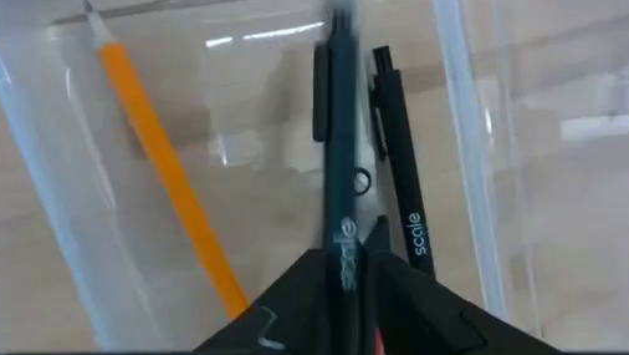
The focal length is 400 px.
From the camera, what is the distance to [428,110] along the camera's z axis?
18.3 centimetres

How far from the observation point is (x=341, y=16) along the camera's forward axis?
156 mm

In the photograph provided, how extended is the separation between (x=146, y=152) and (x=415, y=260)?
0.349ft

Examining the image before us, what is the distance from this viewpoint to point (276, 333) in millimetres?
62

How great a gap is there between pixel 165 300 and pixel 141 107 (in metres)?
0.07

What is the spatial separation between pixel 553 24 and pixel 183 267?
0.691 ft

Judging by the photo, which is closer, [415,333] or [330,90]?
[415,333]

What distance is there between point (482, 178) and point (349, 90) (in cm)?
9.6

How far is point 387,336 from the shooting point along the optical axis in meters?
0.09

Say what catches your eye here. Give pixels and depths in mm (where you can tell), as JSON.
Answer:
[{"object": "black pen", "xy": [403, 206], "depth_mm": 155}, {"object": "box", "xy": [22, 106], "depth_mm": 125}, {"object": "barrel", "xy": [344, 238]}, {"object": "orange pencil", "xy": [160, 156], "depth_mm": 139}, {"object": "dark pen", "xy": [339, 117], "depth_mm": 138}]

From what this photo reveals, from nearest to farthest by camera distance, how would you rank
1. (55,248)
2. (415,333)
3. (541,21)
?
1. (415,333)
2. (55,248)
3. (541,21)

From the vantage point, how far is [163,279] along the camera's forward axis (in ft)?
0.48

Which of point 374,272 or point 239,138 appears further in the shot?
point 239,138

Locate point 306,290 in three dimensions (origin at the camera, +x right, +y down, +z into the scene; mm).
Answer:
(-2, 22, 78)

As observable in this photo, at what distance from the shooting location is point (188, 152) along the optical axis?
14.5 cm

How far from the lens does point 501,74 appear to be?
19.7 centimetres

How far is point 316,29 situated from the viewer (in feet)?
0.52

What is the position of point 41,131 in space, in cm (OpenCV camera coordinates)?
(-8.7, -1.5, 12.8)
